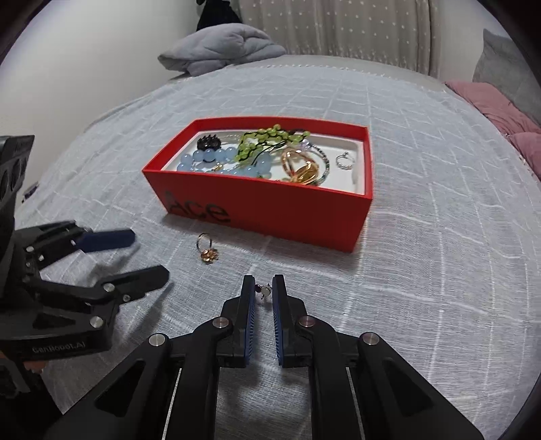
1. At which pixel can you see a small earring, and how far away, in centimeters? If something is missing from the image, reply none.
x=265, y=290, 13.0 cm
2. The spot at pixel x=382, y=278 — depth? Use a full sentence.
The depth of the spot at pixel x=382, y=278 is 12.4 cm.
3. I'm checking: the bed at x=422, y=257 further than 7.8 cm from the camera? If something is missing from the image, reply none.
yes
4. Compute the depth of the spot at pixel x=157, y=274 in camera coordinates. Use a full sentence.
The scene depth at the spot at pixel x=157, y=274 is 12.6 cm.
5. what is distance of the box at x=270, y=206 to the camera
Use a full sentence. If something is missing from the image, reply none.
The range from the camera to the box at x=270, y=206 is 13.3 cm.
